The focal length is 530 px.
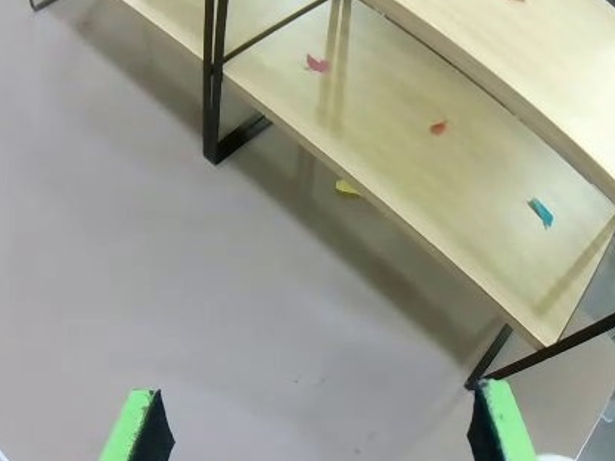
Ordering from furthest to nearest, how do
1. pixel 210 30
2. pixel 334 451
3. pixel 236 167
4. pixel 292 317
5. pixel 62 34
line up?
pixel 62 34 → pixel 236 167 → pixel 292 317 → pixel 334 451 → pixel 210 30

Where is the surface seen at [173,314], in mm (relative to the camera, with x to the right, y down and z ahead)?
(-140, 87, 539)

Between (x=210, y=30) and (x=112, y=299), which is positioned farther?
(x=112, y=299)

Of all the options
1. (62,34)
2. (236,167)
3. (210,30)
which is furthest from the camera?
(62,34)

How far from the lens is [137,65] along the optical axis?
0.679m

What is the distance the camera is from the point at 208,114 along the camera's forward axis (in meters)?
0.545

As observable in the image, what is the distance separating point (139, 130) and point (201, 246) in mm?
178

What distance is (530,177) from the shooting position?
49.5 centimetres

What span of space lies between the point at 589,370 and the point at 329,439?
344 mm

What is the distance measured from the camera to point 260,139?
65.6 cm

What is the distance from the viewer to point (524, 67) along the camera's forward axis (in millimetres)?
307

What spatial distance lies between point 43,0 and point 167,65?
26.1cm

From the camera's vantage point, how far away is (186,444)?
48.3 centimetres

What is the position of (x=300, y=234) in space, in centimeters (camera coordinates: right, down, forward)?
(-0.8, 0.5, 60.6)

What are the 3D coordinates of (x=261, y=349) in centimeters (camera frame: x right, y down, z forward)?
(-4.7, 12.3, 54.0)

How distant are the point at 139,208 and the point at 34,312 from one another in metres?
0.167

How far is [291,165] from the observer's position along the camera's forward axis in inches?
25.43

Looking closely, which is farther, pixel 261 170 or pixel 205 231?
pixel 261 170

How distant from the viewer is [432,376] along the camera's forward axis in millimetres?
557

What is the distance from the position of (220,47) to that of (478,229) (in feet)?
0.928

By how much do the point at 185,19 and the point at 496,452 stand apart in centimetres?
51.9

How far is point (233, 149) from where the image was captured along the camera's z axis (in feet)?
2.106

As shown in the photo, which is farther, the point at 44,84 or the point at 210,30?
the point at 44,84
